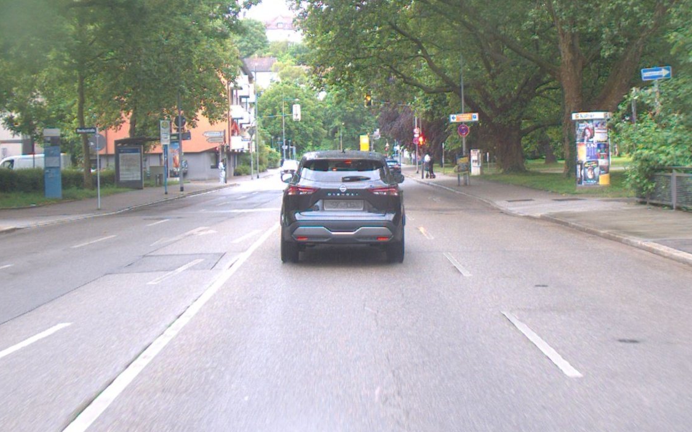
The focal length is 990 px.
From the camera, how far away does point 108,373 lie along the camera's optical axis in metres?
7.11

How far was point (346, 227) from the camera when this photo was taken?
13.6 meters

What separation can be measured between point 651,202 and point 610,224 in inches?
245

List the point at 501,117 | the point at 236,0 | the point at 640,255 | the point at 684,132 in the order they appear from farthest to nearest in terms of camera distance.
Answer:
the point at 501,117, the point at 236,0, the point at 684,132, the point at 640,255

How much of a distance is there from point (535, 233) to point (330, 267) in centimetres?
721

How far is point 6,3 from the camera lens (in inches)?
1082

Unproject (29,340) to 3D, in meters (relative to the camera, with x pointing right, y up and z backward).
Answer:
(-2.73, -1.02, -8.69)

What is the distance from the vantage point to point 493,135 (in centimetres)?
6269

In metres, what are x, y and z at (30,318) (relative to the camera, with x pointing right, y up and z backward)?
(-3.08, -0.94, -9.81)

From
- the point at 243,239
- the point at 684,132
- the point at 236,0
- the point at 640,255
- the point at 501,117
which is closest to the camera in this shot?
the point at 640,255

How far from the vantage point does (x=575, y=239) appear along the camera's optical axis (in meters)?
18.3

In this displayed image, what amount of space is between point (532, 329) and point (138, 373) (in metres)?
3.69

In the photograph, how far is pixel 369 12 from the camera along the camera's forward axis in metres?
50.3

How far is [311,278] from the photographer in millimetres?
13031

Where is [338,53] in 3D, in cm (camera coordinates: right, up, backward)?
(-46, 888, -5641)

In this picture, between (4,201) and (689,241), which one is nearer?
(689,241)

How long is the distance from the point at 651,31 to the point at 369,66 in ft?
82.5

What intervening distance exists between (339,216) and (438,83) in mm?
58370

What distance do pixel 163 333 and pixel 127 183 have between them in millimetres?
47469

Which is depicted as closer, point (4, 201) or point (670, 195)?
point (670, 195)

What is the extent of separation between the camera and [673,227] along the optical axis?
18648 mm

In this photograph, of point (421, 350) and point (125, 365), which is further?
point (421, 350)

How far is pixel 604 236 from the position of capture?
18.6 m
